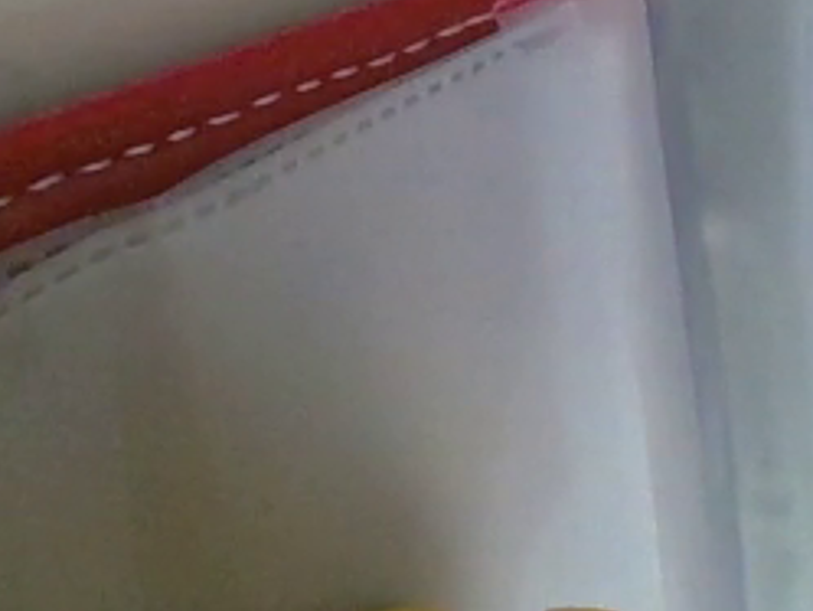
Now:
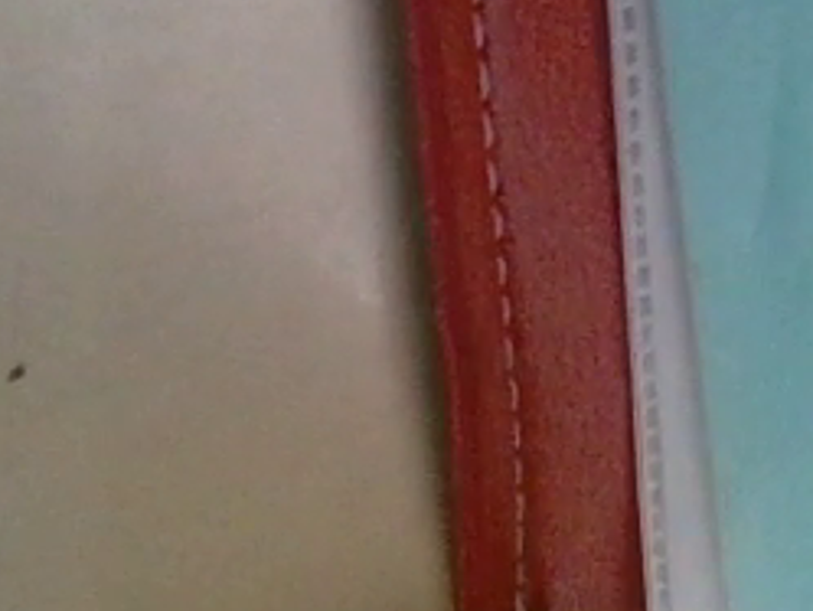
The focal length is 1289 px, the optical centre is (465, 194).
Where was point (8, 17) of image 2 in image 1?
out of view
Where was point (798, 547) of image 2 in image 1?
out of view
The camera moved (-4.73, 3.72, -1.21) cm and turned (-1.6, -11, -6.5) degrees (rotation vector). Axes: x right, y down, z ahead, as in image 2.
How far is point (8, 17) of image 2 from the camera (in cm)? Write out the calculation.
Same point in image 1: out of view, so can't triangulate
Depth ≈ 6.2 cm
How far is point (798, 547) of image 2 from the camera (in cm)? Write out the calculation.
Same point in image 1: out of view, so can't triangulate
Depth ≈ 10.0 cm
